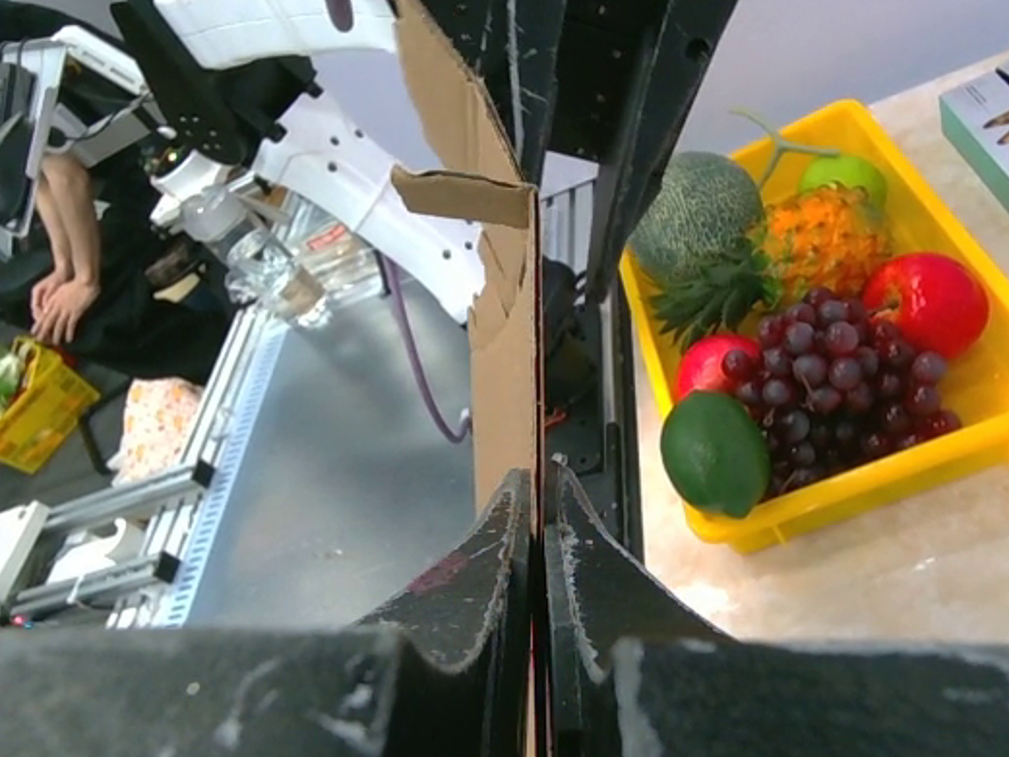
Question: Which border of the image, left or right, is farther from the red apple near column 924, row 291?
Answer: left

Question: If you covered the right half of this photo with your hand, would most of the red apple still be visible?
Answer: no

